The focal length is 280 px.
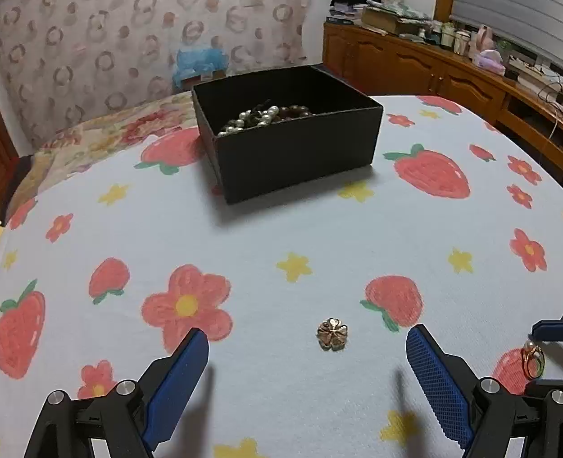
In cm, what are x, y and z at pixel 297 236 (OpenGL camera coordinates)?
(1.0, -0.5, -17.8)

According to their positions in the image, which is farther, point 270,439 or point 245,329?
point 245,329

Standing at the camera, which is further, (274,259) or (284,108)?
(284,108)

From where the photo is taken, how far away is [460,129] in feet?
0.962

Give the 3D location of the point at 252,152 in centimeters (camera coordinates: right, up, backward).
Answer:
(-1.9, 5.0, -17.4)

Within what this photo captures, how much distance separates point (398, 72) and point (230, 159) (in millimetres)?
1643

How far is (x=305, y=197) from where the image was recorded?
202mm

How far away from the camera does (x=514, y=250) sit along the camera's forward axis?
0.535 ft

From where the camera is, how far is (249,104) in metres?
0.267

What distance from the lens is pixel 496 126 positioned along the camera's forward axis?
93.0 centimetres

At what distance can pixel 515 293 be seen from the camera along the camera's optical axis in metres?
0.138

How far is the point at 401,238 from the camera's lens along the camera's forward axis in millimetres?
174

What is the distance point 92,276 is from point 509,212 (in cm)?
34.8

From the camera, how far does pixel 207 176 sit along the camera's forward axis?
22.5cm

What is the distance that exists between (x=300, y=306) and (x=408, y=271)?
0.071m

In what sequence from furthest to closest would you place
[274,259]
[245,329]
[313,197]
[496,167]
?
[496,167] > [313,197] > [274,259] > [245,329]

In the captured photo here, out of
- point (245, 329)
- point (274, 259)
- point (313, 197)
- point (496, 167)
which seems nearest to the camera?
point (245, 329)

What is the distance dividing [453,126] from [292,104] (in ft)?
0.696

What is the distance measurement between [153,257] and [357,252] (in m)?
0.134

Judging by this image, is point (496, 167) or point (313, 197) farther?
point (496, 167)

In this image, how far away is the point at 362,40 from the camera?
1.507 metres

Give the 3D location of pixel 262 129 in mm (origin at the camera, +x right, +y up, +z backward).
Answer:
(-12, 62, -165)

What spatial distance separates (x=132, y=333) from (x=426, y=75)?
63.76 inches
